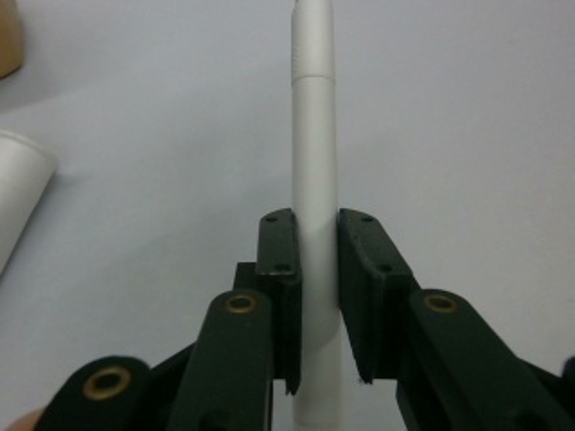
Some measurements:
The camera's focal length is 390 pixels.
In the depth comparison of the spot at pixel (362, 54) and the white pen at (315, 180), the closer one is the white pen at (315, 180).
The camera sees the spot at pixel (320, 327) at a depth of 87 millimetres.
The range offset of the spot at pixel (227, 115) beyond the spot at pixel (42, 216) is 30 millimetres.
The spot at pixel (4, 394) appears at a camera distance of 124 millimetres.
The spot at pixel (227, 29) sits 209 millimetres from the camera.
